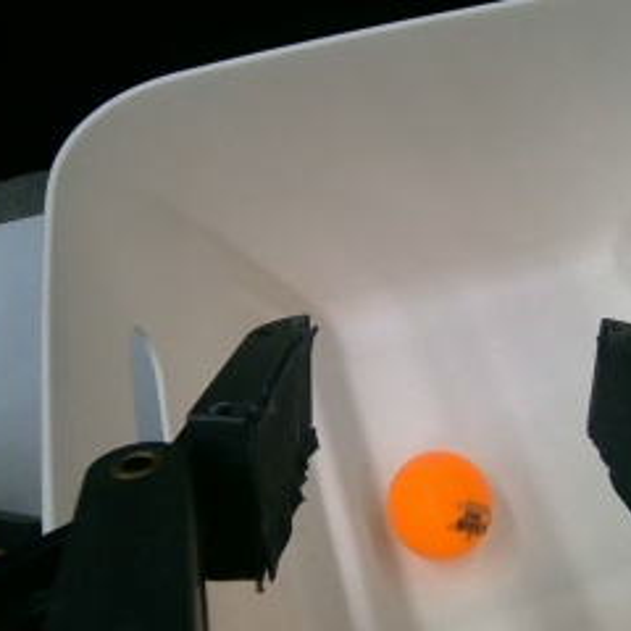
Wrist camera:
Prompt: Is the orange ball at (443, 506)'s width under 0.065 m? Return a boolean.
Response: True

